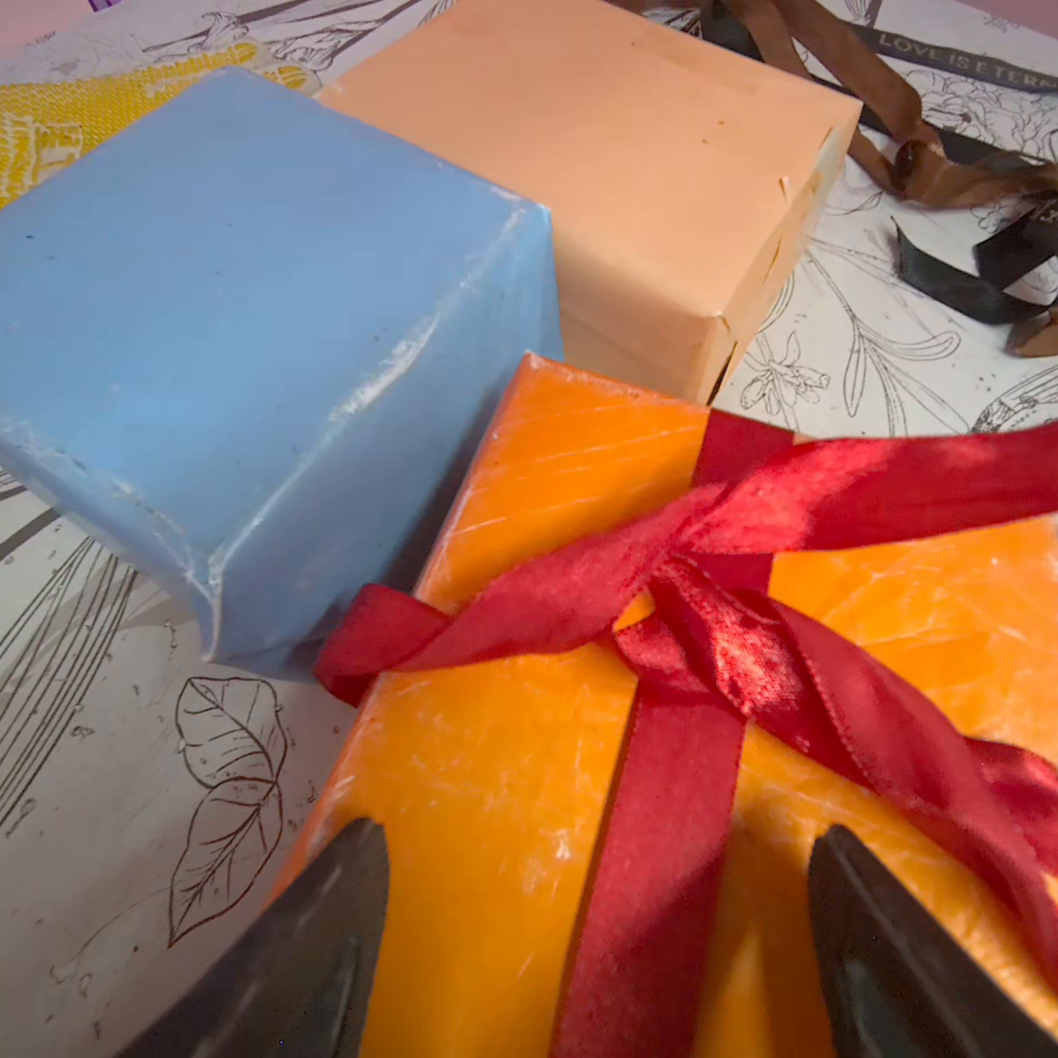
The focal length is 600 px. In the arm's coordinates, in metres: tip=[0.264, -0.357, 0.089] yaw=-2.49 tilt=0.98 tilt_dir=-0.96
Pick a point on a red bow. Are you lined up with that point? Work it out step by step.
Red bow: pixel (881, 491)
Where the gripper would land if lowered straight down: (601, 858)
Gap right in the picture ≈ 0.046 m
Gap up in the picture ≈ 0.050 m
Picture right, in the arm's axes = (cos(yaw), sin(yaw)) = (cos(-2.49), sin(-2.49)) = (-0.795, -0.606)
Picture up, in the arm's axes = (-sin(yaw), cos(yaw)) = (0.606, -0.795)
Move = gap right · picture right + gap up · picture up = 0.046 · (-0.795, -0.606) + 0.050 · (0.606, -0.795) = (-0.006, -0.068) m
Goal = tip + move = (0.264, -0.357) + (-0.006, -0.068) = (0.258, -0.425) m
Length of the move = √((-0.006)² + (-0.068)²) = 0.068 m
Lined up (within 0.02 m)? 0.068 ≥ 0.02, so no
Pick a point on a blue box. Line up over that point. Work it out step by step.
Blue box: pixel (227, 337)
Where the gripper would land if lowered straight down: (601, 858)
Gap right in the picture ≈ -0.090 m
Gap up in the picture ≈ 0.104 m
Picture right, in the arm's axes = (cos(yaw), sin(yaw)) = (cos(-2.49), sin(-2.49)) = (-0.795, -0.606)
Picture up, in the arm's axes = (-sin(yaw), cos(yaw)) = (0.606, -0.795)
Move = gap right · picture right + gap up · picture up = -0.090 · (-0.795, -0.606) + 0.104 · (0.606, -0.795) = (0.135, -0.028) m
Goal = tip + move = (0.264, -0.357) + (0.135, -0.028) = (0.399, -0.385) m
Length of the move = √(0.135² + (-0.028)²) = 0.138 m
Lined up already (within 0.02 m)? 0.138 ≥ 0.02, so no
